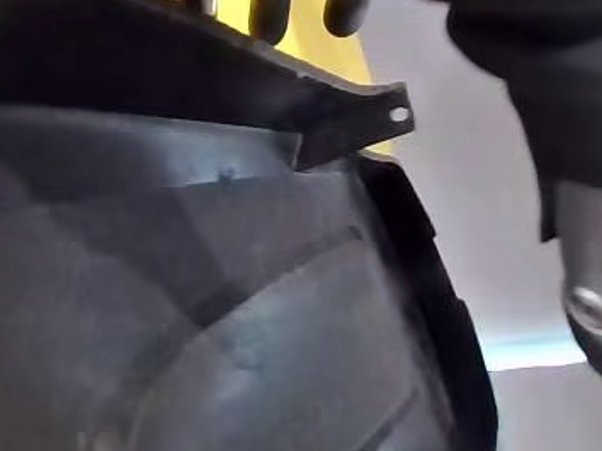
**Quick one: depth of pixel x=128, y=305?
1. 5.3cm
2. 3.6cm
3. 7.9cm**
3

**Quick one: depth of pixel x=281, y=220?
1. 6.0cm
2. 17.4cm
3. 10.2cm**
2

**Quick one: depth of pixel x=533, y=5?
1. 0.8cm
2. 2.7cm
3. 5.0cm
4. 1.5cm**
3

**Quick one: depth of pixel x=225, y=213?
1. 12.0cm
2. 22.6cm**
1

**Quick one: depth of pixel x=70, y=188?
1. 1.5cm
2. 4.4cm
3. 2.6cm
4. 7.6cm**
4

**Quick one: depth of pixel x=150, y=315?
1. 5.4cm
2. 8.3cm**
2

